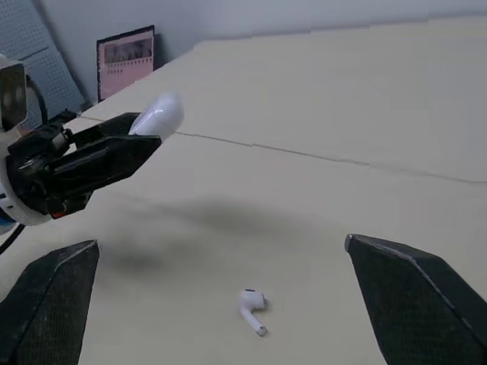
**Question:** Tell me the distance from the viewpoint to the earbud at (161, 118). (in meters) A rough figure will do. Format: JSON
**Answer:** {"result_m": 0.24}

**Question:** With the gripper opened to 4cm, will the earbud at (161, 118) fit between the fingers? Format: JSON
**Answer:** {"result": true}

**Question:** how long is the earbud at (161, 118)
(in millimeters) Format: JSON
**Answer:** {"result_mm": 37}

